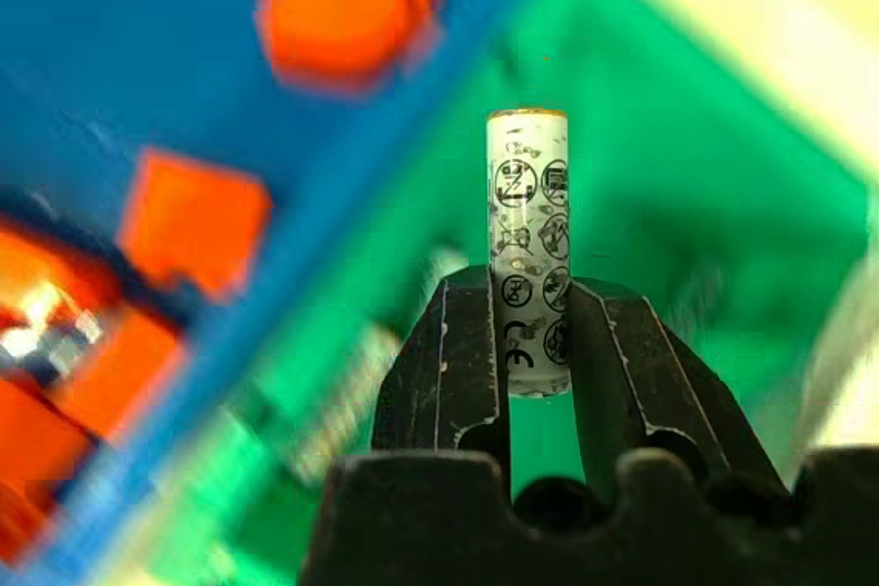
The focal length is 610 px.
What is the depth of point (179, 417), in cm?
11.4
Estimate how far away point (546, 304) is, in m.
0.099
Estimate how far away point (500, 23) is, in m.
0.118
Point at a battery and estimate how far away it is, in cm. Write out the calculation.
Position in the image: (529, 253)
Opposite edges: (526, 110), (530, 397)
Span in pixels = √((530 − 526)² + (397 − 110)²) = 287 px
Real span ≈ 4.7 cm
Distance = focal length × real span / span in pixels = 610 × 4.7 / 287 = 10.0 cm
